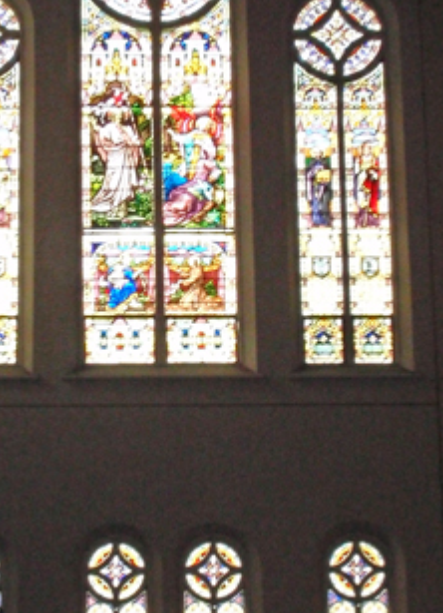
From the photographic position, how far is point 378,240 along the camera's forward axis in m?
20.8

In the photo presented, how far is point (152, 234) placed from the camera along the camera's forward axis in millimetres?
20575

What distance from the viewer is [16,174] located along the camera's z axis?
2057cm

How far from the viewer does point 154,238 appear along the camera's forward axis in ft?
67.4

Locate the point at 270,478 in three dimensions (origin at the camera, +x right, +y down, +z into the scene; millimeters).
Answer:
(534, 1871, 19638)

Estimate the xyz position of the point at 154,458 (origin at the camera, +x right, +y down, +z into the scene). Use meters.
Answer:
(-0.73, 1.65, 19.58)

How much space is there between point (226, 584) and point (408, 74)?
6.20 meters

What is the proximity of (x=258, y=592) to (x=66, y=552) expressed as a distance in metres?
2.11

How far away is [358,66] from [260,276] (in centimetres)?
291

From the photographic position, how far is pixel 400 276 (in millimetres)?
20591

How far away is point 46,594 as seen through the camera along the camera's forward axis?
19.1 metres

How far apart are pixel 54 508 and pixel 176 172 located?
13.7 feet

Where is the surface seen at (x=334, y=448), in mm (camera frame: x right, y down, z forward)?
(1233, 1551, 19741)

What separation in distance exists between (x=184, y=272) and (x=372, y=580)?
404cm

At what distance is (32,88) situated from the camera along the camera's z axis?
20611mm

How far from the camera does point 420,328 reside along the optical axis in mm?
20202

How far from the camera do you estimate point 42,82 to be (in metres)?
20.6

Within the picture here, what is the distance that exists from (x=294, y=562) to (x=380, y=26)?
6392 mm
